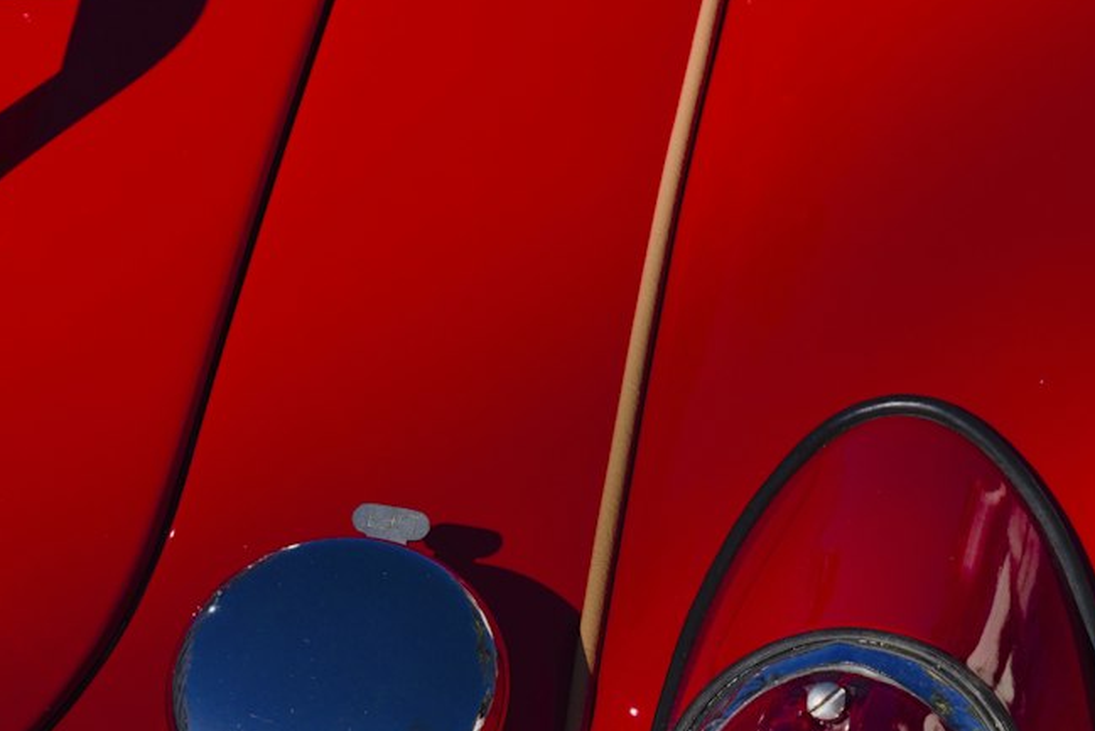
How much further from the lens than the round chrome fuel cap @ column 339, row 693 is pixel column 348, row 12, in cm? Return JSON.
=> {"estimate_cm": 12.1}
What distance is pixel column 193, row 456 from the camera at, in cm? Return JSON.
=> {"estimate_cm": 65.4}
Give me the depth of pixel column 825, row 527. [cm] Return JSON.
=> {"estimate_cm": 59.1}
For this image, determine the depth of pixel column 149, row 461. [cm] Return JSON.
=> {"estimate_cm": 65.1}
